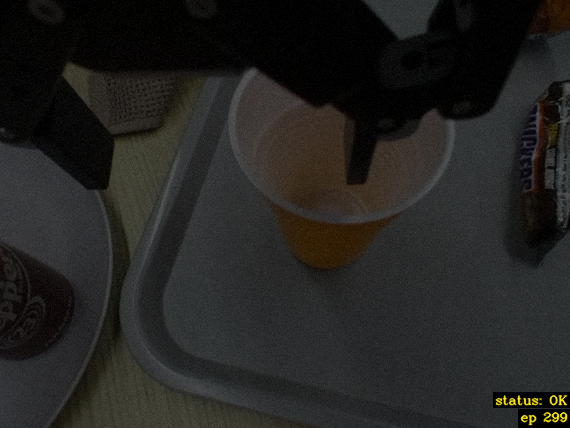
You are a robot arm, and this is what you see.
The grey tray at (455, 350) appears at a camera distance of 0.252 meters.
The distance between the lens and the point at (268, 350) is 0.257 meters.
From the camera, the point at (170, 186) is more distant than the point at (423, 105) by 0.177 meters.
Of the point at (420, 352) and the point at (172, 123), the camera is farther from the point at (172, 123).
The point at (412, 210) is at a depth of 0.289 meters.
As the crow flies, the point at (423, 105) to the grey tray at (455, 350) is 0.191 meters.
